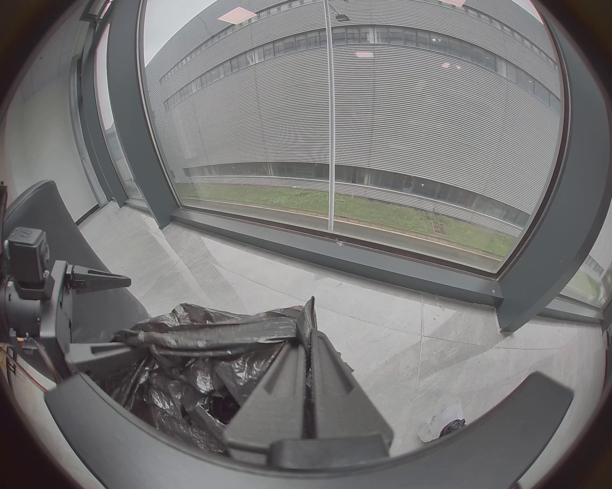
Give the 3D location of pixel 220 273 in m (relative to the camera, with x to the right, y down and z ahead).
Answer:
(-0.265, 0.087, 0.471)

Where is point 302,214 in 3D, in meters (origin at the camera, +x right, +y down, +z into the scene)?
(-0.012, -0.094, 0.501)

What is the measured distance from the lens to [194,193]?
0.651m

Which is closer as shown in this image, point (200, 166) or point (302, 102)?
point (302, 102)

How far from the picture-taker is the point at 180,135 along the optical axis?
46.9 cm

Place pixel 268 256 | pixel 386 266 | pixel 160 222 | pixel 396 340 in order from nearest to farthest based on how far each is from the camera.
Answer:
pixel 396 340, pixel 386 266, pixel 268 256, pixel 160 222

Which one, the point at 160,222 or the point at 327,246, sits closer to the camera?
the point at 327,246

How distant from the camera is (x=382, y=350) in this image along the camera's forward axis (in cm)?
28.6

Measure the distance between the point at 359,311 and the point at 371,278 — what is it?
10.2 cm

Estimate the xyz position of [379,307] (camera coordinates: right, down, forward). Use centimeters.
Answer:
(17.6, 14.9, 36.0)

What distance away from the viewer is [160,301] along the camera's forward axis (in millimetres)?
392

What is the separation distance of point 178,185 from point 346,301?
2.938 feet

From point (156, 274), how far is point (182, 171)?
0.456 m

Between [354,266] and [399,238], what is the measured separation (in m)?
0.151

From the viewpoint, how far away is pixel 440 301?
342 mm

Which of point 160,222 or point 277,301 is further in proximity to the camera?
point 160,222

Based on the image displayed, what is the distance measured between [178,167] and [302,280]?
74.5 centimetres

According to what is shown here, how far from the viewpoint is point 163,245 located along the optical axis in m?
0.595

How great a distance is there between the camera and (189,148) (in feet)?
1.628

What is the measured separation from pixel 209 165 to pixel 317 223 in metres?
0.451

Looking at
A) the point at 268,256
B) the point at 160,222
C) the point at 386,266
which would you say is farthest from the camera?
the point at 160,222

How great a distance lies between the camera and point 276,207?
0.519 m

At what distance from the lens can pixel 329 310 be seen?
36.9 centimetres
